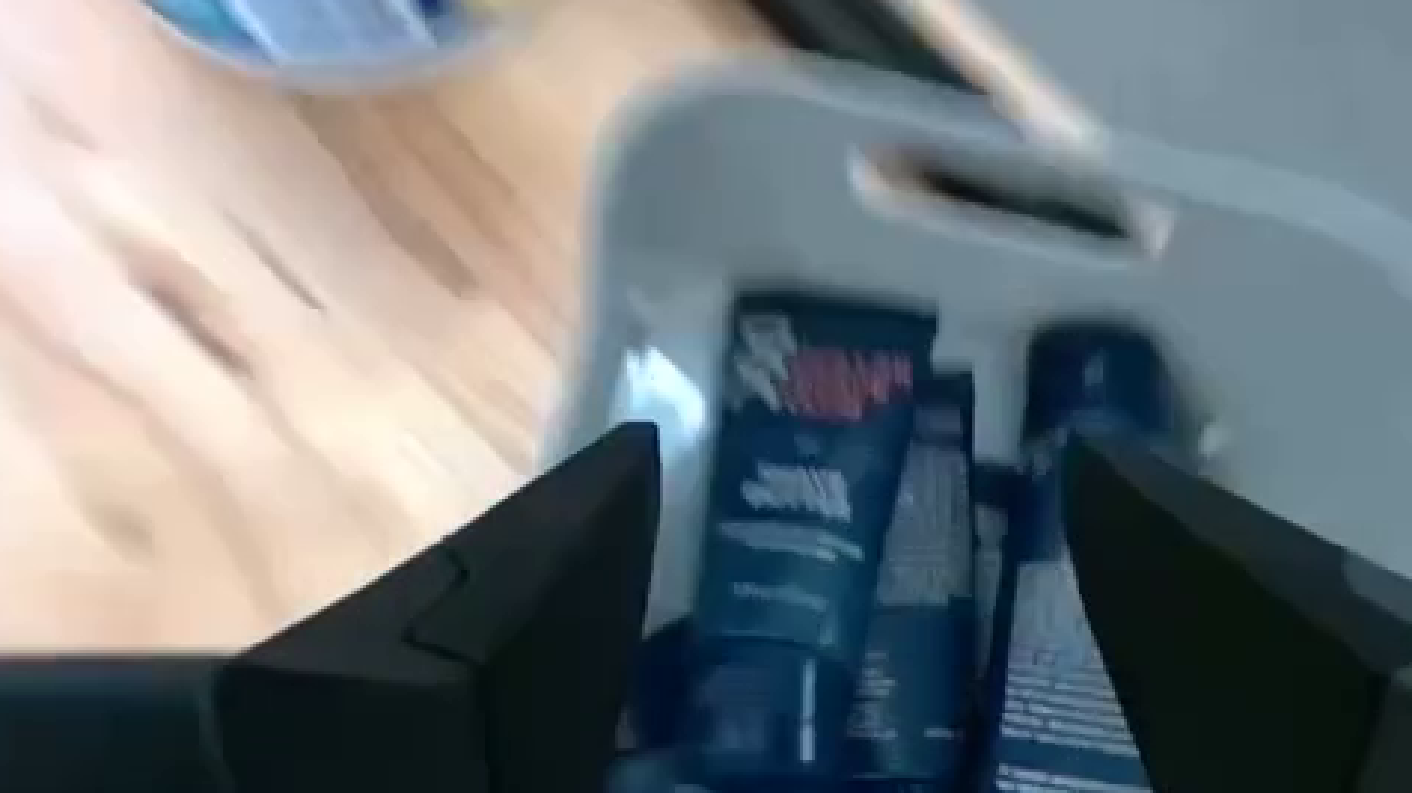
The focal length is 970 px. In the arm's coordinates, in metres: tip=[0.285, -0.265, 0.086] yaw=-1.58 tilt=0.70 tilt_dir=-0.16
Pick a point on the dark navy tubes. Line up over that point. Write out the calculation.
Dark navy tubes: at (815, 518)
Going straight down, the gripper lands at: (792, 519)
Error right in the image ≈ 0.004 m
Error up in the image ≈ 0.000 m
Image right, in the arm's axes = (cos(yaw), sin(yaw)) = (cos(-1.58), sin(-1.58)) = (-0.009, -1.000)
Image up, in the arm's axes = (-sin(yaw), cos(yaw)) = (1.000, -0.009)
Move = error right * image right + error up * image up = 0.004 * (-0.009, -1.000) + 0.000 * (1.000, -0.009) = (0.000, -0.004) m
Target = tip + move = (0.285, -0.265) + (0.000, -0.004) = (0.285, -0.269) m
Distance to move = sqrt(0.000^2 + (-0.004)^2) = 0.004 m
Lined up to begin with (within 0.02 m)? 0.004 < 0.02, so yes
